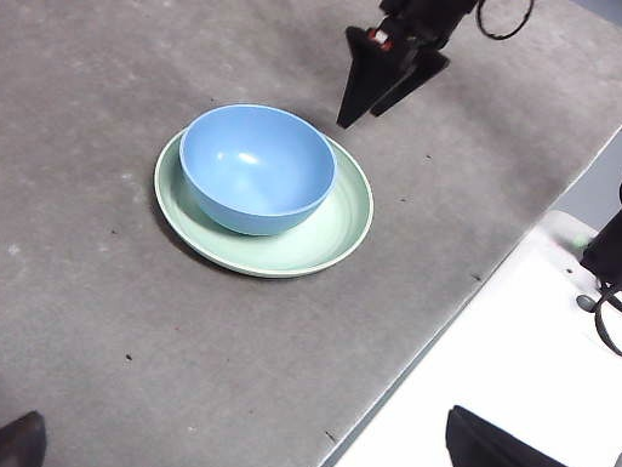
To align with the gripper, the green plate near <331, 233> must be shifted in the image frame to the left.
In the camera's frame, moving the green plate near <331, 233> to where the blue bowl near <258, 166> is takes 7 cm to the left, 7 cm up and 2 cm forward.
